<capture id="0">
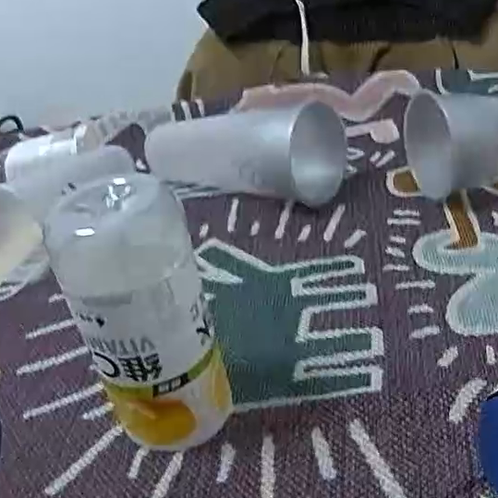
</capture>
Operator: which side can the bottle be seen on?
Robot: Left.
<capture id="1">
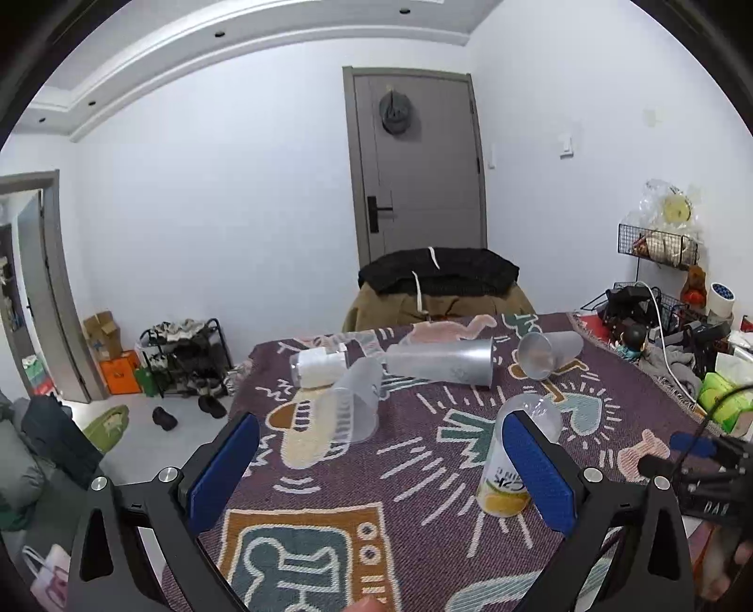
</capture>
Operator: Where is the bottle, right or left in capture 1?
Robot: Right.
